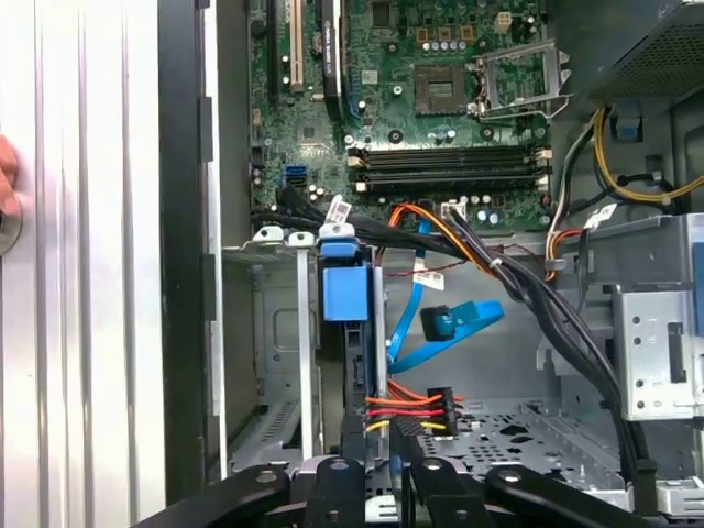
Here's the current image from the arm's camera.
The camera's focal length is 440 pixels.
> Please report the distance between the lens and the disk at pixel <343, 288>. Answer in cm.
~21.5 centimetres
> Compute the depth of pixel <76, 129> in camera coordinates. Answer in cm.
~38.8 centimetres
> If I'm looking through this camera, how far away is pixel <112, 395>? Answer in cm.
~37.7 centimetres
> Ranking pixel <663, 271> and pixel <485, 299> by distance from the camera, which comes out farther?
pixel <485, 299>
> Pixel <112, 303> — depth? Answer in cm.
~38.0 centimetres
